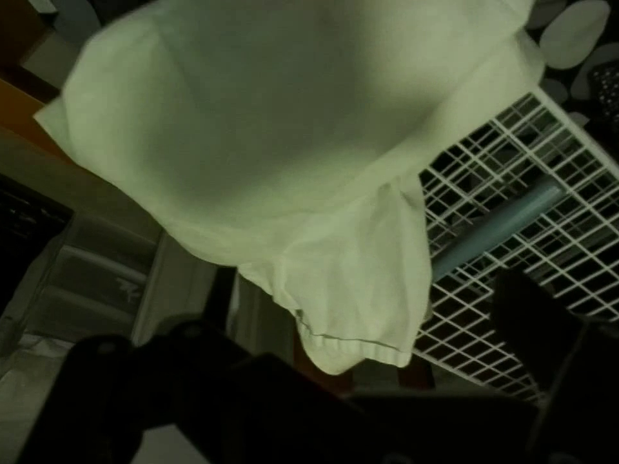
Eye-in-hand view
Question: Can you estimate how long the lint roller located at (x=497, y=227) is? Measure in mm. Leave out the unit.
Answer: 105

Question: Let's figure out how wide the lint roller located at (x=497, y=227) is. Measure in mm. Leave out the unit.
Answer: 23

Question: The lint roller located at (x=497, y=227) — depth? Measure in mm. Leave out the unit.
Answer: 340

